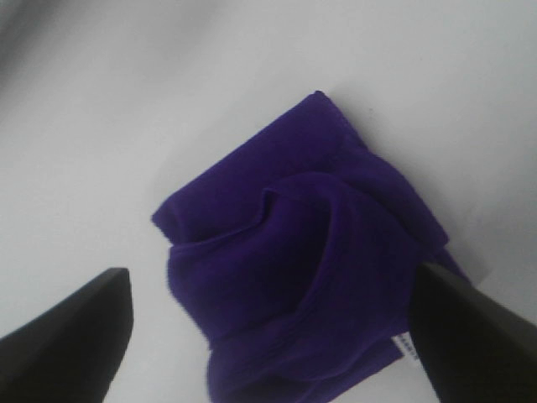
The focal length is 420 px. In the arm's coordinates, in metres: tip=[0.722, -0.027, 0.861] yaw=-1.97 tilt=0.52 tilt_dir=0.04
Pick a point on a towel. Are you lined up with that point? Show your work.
Towel: at (302, 278)
Going straight down, the gripper lands at: (304, 271)
Gap right in the image ≈ -0.001 m
Gap up in the image ≈ -0.004 m
Image right, in the arm's axes = (cos(yaw), sin(yaw)) = (cos(-1.97), sin(-1.97)) = (-0.389, -0.921)
Image up, in the arm's axes = (-sin(yaw), cos(yaw)) = (0.921, -0.389)
Move = gap right * image right + gap up * image up = -0.001 * (-0.389, -0.921) + (-0.004) * (0.921, -0.389) = (-0.003, 0.002) m
Goal = tip + move = (0.722, -0.027) + (-0.003, 0.002) = (0.719, -0.025) m
Length of the move = sqrt((-0.003)^2 + 0.002^2) = 0.004 m
Lined up (within 0.02 m)? 0.004 < 0.02, so yes
